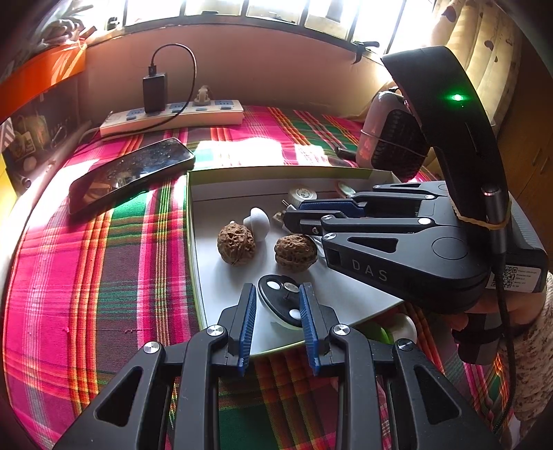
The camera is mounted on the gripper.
Could you tell me how far apart the spot at pixel (304, 371) and the spot at pixel (334, 106) really are? -> 59 cm.
Could you tell me how far apart the spot at pixel (384, 267) and the spot at pixel (288, 393) really are? -> 10 cm.
Could you tell me how far apart the spot at pixel (168, 297) and the spot at pixel (230, 296) really are? -> 4 cm.
How far off is the spot at pixel (230, 296) from whoever took this picture? -> 14 cm.
What's the depth to the spot at pixel (168, 297)? -> 13 cm.
Which of the spot at pixel (288, 393) and the spot at pixel (384, 267) is at the greater distance from the camera? -> The spot at pixel (288, 393).
Could you estimate how far the spot at pixel (334, 106) is from the camera? -> 49 cm.
I want to know how far the spot at pixel (304, 371) is from the camera. -> 12 cm.
